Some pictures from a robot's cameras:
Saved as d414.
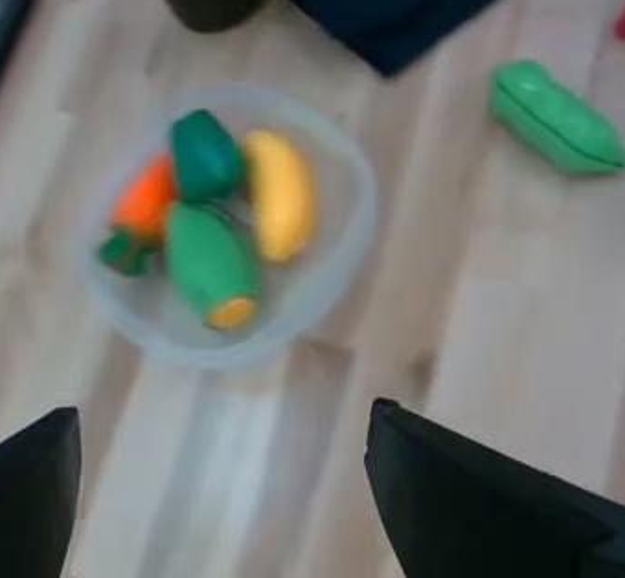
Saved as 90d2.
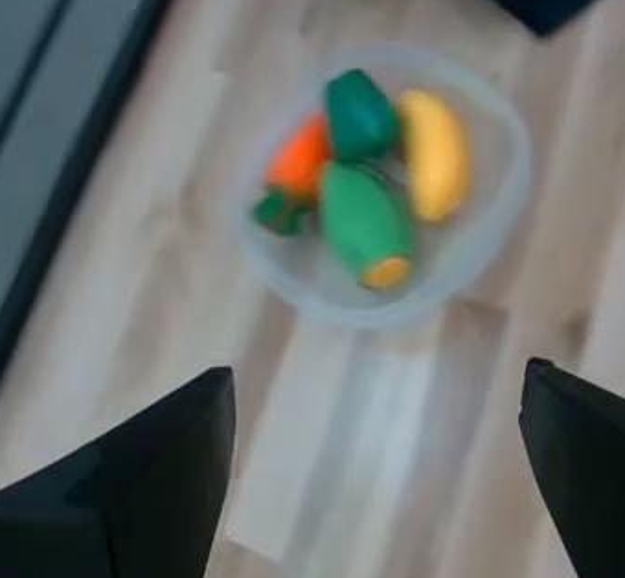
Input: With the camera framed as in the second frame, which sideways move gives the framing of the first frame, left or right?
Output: right
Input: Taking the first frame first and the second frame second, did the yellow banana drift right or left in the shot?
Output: right
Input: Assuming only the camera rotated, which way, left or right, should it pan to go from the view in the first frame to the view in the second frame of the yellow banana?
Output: left
